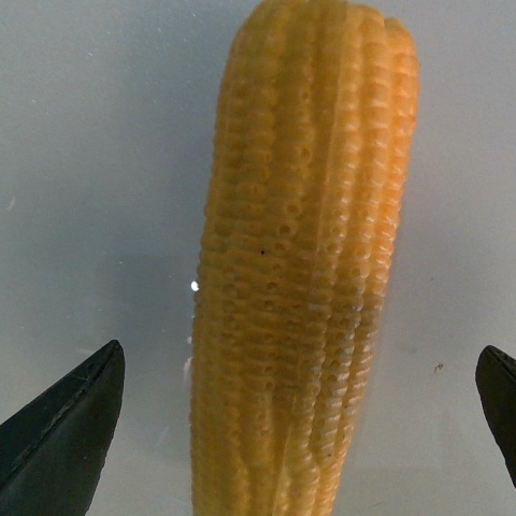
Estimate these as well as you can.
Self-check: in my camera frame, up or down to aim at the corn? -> Looks like up.
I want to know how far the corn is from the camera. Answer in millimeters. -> Estimated at 91 mm.
